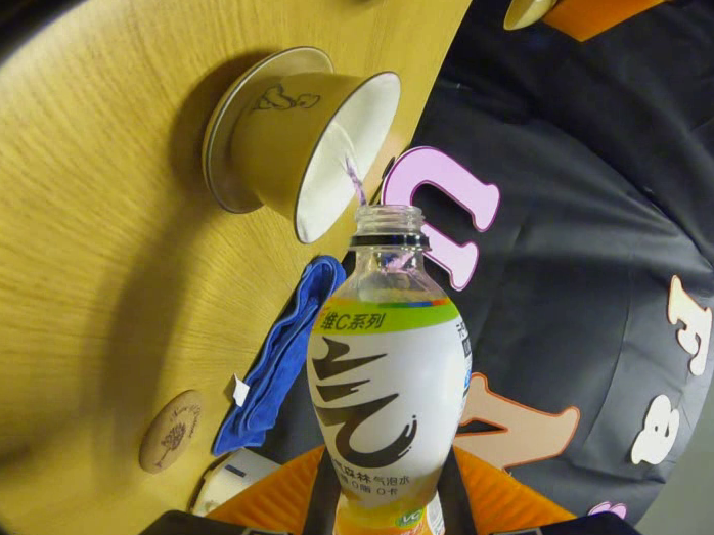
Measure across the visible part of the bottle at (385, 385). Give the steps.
Physical size ≈ 5.0 cm
Edge pixels: (307, 375), (465, 397)
Apparent size = √((465 − 307)² + (397 − 375)²) = 160 px
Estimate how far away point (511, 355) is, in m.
0.66
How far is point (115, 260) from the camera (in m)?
0.09
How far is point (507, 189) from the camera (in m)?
0.65
